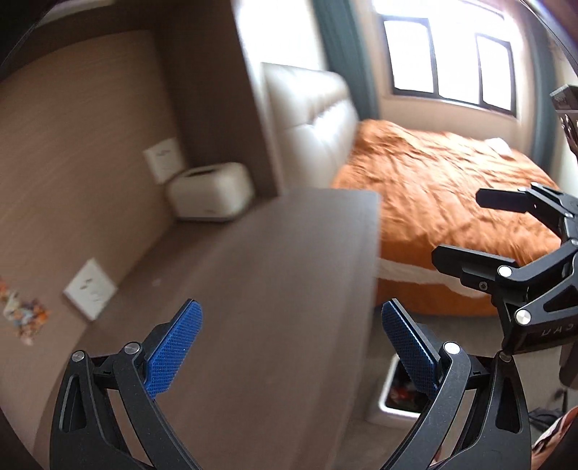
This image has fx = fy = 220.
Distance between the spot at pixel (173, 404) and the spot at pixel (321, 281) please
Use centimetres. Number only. 23.3
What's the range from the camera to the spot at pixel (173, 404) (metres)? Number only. 0.167
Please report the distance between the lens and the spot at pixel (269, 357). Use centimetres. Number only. 20.6
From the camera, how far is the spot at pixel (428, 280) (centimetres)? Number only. 68.1
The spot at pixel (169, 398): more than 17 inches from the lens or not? No.
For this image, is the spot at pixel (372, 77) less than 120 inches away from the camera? Yes.
